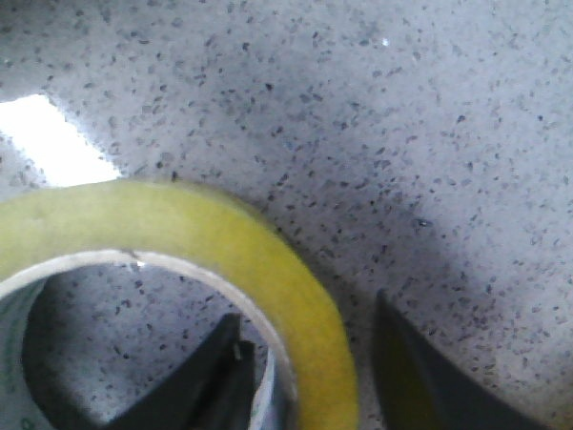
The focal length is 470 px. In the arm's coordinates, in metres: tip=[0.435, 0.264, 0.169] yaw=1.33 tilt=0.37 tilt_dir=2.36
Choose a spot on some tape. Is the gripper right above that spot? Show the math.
Tape: pixel (194, 231)
Spot straight below the gripper: (314, 346)
Gap right in the image ~ -0.028 m
Gap up in the image ~ 0.030 m
Image right, in the arm's axes = (cos(yaw), sin(yaw)) = (cos(1.33), sin(1.33)) = (0.238, 0.971)
Image up, in the arm's axes = (-sin(yaw), cos(yaw)) = (-0.971, 0.238)
Move = gap right * image right + gap up * image up = -0.028 * (0.238, 0.971) + 0.030 * (-0.971, 0.238) = (-0.036, -0.020) m
Goal = tip + move = (0.435, 0.264) + (-0.036, -0.020) = (0.399, 0.244) m
Distance to move = sqrt((-0.036)**2 + (-0.020)**2) = 0.041 m
Lined up (within 0.02 m)? 0.041 >= 0.02, so no
